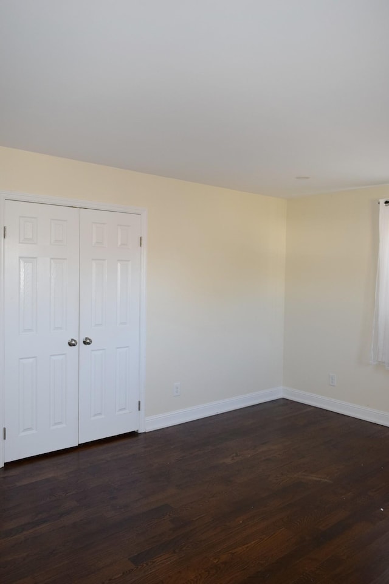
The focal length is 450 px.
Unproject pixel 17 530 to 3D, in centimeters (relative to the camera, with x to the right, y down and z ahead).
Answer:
(-103, 139, 261)

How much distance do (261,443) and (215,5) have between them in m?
3.48

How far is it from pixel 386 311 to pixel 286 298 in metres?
1.32

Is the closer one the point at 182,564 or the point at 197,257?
the point at 182,564

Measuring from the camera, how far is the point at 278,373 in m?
5.49

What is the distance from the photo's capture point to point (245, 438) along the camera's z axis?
4141 millimetres

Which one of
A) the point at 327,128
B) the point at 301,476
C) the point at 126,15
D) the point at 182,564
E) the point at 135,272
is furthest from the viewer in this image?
the point at 135,272

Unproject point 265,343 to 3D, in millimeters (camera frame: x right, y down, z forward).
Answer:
(853, 614, 5328)

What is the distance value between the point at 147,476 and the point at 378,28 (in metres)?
3.07

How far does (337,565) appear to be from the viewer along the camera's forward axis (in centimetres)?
235

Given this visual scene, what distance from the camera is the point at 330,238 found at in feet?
16.3

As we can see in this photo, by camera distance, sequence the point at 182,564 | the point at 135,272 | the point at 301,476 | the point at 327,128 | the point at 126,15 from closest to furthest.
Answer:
the point at 126,15 < the point at 182,564 < the point at 327,128 < the point at 301,476 < the point at 135,272

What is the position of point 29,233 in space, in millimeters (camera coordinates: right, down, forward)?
(-1287, -453, 3477)

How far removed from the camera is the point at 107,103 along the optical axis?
2420 millimetres

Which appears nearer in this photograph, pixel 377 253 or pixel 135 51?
pixel 135 51

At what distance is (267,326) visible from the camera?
5.34m

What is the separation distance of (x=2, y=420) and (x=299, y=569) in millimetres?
2352

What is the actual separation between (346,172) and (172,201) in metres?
1.62

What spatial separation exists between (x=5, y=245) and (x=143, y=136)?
1.35 metres

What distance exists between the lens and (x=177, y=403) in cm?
450

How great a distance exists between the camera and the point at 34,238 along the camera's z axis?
351cm

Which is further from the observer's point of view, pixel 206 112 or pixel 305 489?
pixel 305 489

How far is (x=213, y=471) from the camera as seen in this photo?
345 cm
